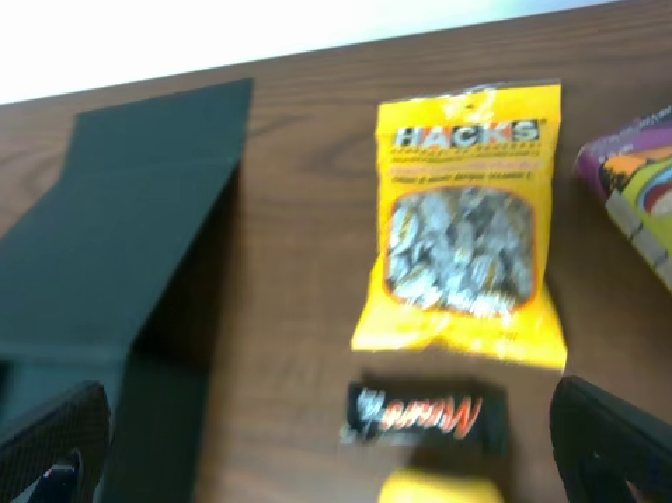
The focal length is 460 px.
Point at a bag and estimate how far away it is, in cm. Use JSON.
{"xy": [466, 143], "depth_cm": 27.9}
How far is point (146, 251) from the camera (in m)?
0.302
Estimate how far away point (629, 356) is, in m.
0.229
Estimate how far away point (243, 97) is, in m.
0.382
